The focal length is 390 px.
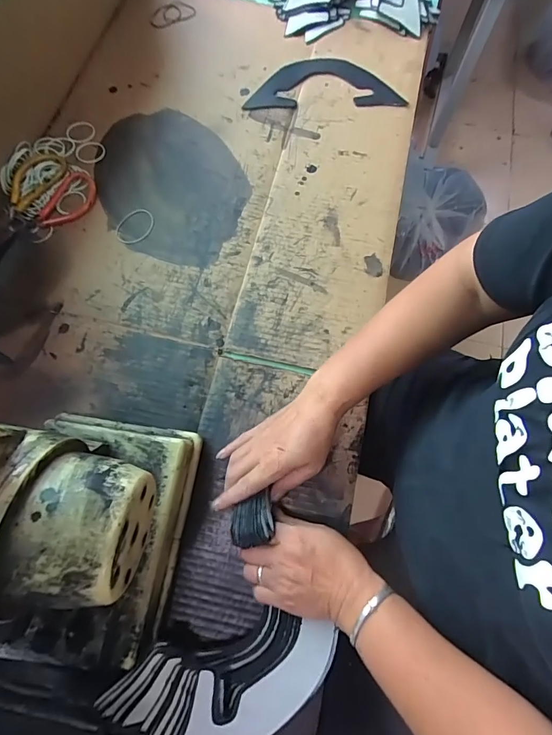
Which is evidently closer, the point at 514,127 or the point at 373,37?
the point at 373,37

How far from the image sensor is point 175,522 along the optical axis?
420 millimetres

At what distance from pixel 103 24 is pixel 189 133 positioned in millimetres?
263

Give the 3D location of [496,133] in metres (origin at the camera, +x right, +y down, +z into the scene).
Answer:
(0.929, -0.988, 1.505)

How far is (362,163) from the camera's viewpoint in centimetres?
57.4

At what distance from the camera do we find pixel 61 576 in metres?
0.265

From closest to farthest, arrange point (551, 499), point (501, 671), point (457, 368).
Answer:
1. point (551, 499)
2. point (501, 671)
3. point (457, 368)

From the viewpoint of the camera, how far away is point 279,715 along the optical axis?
0.365m

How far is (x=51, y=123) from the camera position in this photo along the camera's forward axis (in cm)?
61.3

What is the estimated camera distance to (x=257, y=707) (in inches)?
14.36

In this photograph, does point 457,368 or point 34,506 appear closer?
point 34,506

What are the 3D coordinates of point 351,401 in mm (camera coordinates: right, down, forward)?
(79, 34, 400)

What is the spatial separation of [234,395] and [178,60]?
615 millimetres

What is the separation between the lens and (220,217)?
559 mm

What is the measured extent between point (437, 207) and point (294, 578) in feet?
4.201

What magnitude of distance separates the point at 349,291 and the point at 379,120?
31.5cm

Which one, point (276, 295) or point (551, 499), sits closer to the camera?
point (551, 499)

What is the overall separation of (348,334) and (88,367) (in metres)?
0.333

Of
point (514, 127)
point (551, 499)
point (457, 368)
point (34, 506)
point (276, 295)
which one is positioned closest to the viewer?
point (551, 499)

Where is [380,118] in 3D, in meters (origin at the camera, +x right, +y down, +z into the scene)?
(0.171, -0.408, 0.594)

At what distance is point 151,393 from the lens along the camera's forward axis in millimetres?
491

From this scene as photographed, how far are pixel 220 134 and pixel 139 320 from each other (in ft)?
1.117

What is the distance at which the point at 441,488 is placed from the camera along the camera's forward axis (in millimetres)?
350
